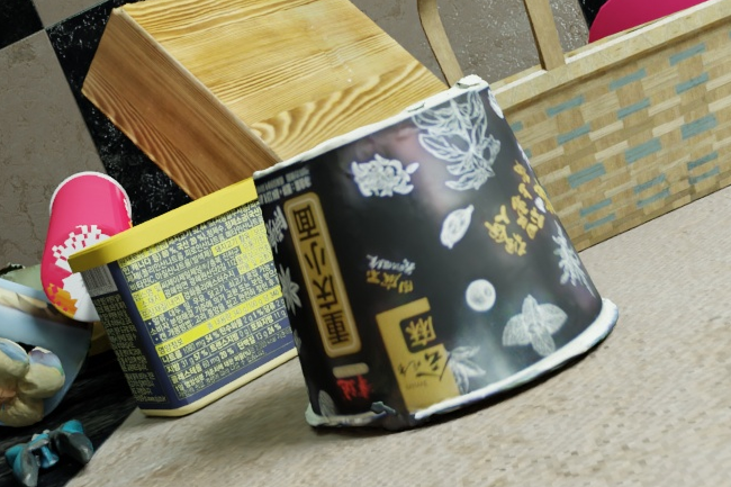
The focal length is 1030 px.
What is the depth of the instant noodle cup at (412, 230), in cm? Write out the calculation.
Edge pixels: (306, 416), (595, 285)
Physical size across the line of sight ≈ 13.4 cm
Apparent size = √((595 − 306)² + (416 − 285)²) = 317 px
Distance from the camera = focal length × physical size / apparent size = 1030 × 13.4 / 317 = 43.5 cm
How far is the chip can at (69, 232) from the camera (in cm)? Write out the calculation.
Edge pixels: (106, 174), (59, 311)
Physical size across the line of sight ≈ 11.0 cm
Apparent size = √((106 − 59)² + (311 − 174)²) = 145 px
Distance from the camera = focal length × physical size / apparent size = 1030 × 11.0 / 145 = 78.1 cm
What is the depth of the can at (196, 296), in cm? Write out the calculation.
Edge pixels: (110, 347), (276, 270)
Physical size across the line of sight ≈ 10.8 cm
Apparent size = √((276 − 110)² + (347 − 270)²) = 183 px
Distance from the camera = focal length × physical size / apparent size = 1030 × 10.8 / 183 = 60.8 cm
